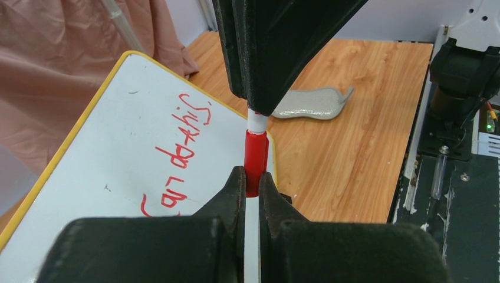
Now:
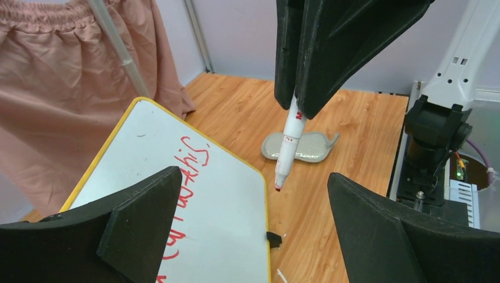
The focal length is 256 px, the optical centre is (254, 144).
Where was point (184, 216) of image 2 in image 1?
[185, 177]
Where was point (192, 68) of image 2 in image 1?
[193, 26]
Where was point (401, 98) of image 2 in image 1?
[424, 45]
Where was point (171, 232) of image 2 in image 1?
[171, 193]
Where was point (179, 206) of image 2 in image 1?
[179, 166]
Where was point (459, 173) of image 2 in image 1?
[489, 125]
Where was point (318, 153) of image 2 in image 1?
[330, 109]
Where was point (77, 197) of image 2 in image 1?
[61, 159]
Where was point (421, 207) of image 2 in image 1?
[444, 162]
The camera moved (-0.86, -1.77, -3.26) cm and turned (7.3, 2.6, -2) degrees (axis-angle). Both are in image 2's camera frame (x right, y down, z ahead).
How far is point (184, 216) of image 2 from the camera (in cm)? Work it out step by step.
In image 1: (185, 177)
Lens distortion: small
Corrected for the turn = (185, 177) rotated by (-7.3, -2.6, 2) degrees = (169, 209)
Parallax in x = 169 − 184 = -15 px
Pixels from centre = 169 − 254 = -85 px
Depth = (focal length × move right − pixels from centre × move ahead) / parallax = (256 × (-0.86) − (-85) × (-3.26)) / (-15) = (-220.16 − 277.1) / (-15) = -497.26 / (-15) = 33.2 cm
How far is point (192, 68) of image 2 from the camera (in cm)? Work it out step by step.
In image 1: (193, 26)
Lens distortion: small
Corrected for the turn = (193, 26) rotated by (-7.3, -2.6, 2) degrees = (187, 60)
Parallax in y = 60 − 68 = -8 px, too small to triangulate
Depth by eye ≈ 97.4 cm
